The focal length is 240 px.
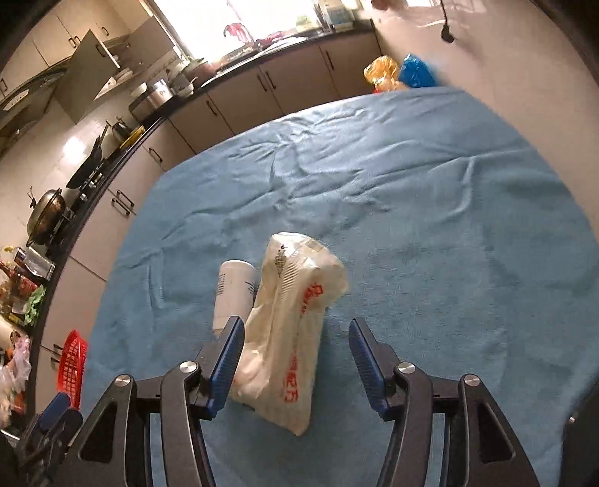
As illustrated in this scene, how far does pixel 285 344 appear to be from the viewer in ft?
0.403

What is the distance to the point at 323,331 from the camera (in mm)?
155

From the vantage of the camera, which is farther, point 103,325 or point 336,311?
point 103,325

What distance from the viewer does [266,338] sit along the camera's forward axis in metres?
0.137

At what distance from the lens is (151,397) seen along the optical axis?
0.056 m

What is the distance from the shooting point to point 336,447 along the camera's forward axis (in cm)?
10.3

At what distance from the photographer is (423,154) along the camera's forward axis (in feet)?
0.723

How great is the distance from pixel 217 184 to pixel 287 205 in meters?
0.154

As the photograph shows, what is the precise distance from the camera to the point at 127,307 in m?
0.256

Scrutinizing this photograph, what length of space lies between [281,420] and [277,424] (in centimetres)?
1.6

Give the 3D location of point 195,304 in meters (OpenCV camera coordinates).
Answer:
(-0.104, 0.060, 0.212)

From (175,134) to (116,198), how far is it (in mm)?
716

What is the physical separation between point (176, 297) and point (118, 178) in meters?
1.117

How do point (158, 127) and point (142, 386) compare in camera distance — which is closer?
point (142, 386)

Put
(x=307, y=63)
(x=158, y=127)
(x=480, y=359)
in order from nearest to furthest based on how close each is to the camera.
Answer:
(x=480, y=359) < (x=307, y=63) < (x=158, y=127)

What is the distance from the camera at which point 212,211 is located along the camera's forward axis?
0.295 metres

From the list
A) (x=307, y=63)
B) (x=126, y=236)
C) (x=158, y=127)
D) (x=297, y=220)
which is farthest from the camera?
(x=158, y=127)

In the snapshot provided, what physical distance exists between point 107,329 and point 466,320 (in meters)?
0.431

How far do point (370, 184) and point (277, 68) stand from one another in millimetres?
1316

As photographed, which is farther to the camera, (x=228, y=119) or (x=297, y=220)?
(x=228, y=119)

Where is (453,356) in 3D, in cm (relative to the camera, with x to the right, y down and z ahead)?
(9.9, 6.9, 11.2)

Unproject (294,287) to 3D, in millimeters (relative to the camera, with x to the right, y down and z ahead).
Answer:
(-3, 25, 131)

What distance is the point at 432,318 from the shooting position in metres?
0.132
